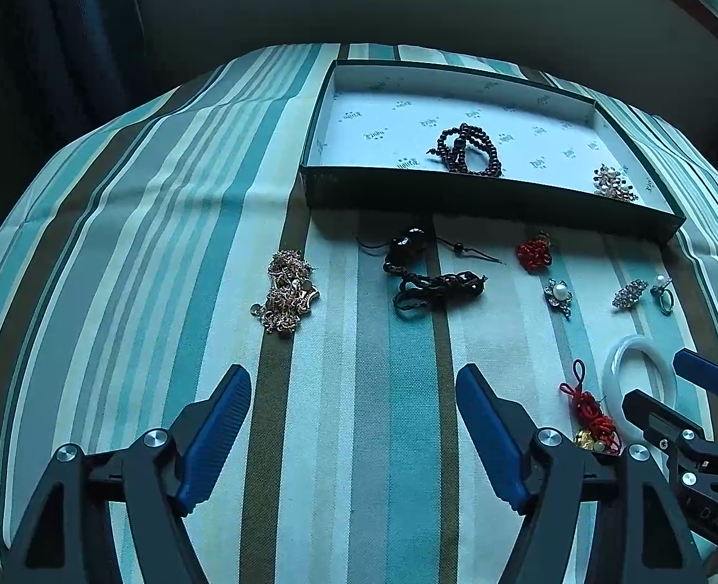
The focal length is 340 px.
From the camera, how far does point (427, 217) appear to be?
0.721 feet

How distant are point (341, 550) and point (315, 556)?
1.2cm

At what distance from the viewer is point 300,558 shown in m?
0.11

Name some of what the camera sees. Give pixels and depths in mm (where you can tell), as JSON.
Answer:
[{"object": "pearl brooch", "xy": [612, 184], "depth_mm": 231}, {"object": "white bangle", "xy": [623, 369]}, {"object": "gold chain", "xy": [289, 292]}, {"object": "black cord necklace", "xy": [423, 282]}, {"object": "dark green tray", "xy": [464, 194], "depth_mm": 202}, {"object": "dark red bead bracelet", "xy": [467, 150]}]

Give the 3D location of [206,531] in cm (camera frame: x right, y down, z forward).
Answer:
(-7.1, 11.4, 11.7)

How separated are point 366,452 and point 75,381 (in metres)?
0.18

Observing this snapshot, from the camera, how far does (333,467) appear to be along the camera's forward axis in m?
0.14

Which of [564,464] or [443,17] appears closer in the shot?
[564,464]

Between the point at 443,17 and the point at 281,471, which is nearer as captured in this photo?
the point at 281,471

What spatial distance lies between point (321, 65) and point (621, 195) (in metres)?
0.43

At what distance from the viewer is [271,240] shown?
20.9 cm

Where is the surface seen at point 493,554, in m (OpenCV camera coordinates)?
(0.063, 0.123, 0.112)

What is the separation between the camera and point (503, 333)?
0.573 ft

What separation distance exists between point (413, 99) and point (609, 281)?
0.852 feet

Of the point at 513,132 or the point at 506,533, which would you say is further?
the point at 513,132

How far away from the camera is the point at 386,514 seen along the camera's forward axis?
0.13 m

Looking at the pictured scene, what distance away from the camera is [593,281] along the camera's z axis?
19.3 centimetres

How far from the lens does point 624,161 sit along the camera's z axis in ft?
0.87
